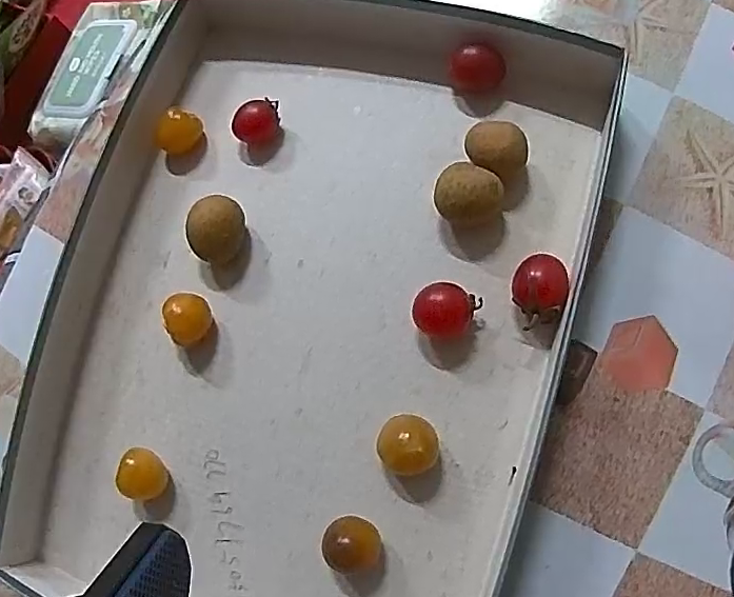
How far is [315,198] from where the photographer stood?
0.280m

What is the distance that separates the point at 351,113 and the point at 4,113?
434 millimetres

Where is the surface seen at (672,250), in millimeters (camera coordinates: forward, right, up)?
(249, 127, 22)

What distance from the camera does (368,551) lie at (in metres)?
0.227

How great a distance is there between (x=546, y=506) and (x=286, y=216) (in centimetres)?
16.3

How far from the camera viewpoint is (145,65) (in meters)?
0.277

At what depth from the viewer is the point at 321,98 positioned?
0.292 meters

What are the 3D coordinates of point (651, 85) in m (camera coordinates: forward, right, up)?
(0.266, 0.127, 0.101)

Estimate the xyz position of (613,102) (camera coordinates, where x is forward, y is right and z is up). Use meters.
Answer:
(0.245, 0.099, 0.083)

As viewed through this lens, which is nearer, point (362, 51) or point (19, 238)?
point (362, 51)

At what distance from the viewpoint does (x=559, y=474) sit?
0.240m

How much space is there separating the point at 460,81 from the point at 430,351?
11.8 centimetres

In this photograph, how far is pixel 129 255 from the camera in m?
0.292

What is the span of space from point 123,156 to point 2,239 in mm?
290

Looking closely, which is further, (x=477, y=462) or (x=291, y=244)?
(x=291, y=244)

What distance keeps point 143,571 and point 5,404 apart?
0.250 metres

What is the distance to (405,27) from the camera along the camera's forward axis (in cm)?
27.5

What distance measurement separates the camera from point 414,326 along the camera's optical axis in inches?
10.20

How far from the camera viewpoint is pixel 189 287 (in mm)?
282

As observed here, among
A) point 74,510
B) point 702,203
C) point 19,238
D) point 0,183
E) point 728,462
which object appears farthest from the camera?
point 0,183

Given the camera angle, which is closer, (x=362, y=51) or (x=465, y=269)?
(x=465, y=269)

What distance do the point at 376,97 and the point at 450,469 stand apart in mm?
166

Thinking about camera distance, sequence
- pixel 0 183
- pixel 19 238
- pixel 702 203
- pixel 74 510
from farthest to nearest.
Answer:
pixel 0 183 > pixel 19 238 > pixel 74 510 > pixel 702 203
